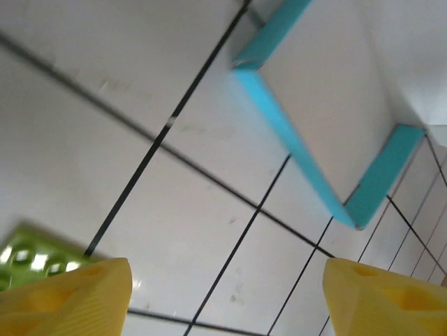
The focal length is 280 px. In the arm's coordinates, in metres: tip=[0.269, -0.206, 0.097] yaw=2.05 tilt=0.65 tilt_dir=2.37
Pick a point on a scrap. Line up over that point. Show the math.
Scrap: at (28, 256)
Going straight down, the gripper lands at: (138, 196)
Offset right in the picture ≈ -0.057 m
Offset up in the picture ≈ -0.018 m
Picture right, in the arm's axes = (cos(yaw), sin(yaw)) = (cos(2.05), sin(2.05)) = (-0.461, 0.887)
Picture up, in the arm's axes = (-sin(yaw), cos(yaw)) = (-0.887, -0.461)
Move = offset right * picture right + offset up * picture up = -0.057 * (-0.461, 0.887) + (-0.018) * (-0.887, -0.461) = (0.042, -0.042) m
New position = tip + move = (0.269, -0.206) + (0.042, -0.042) = (0.311, -0.248) m
Length of the move = sqrt(0.042^2 + (-0.042)^2) = 0.059 m
Lined up already (within 0.02 m)? 0.059 >= 0.02, so no
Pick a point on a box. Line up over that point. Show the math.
Box: at (328, 91)
Going straight down, the gripper lands at: (138, 196)
Offset right in the picture ≈ 0.163 m
Offset up in the picture ≈ 0.060 m
Picture right, in the arm's axes = (cos(yaw), sin(yaw)) = (cos(2.05), sin(2.05)) = (-0.461, 0.887)
Picture up, in the arm's axes = (-sin(yaw), cos(yaw)) = (-0.887, -0.461)
Move = offset right * picture right + offset up * picture up = 0.163 * (-0.461, 0.887) + 0.060 * (-0.887, -0.461) = (-0.128, 0.117) m
New position = tip + move = (0.269, -0.206) + (-0.128, 0.117) = (0.141, -0.089) m
Length of the move = sqrt((-0.128)^2 + 0.117^2) = 0.173 m
Lined up already (within 0.02 m)? 0.173 >= 0.02, so no
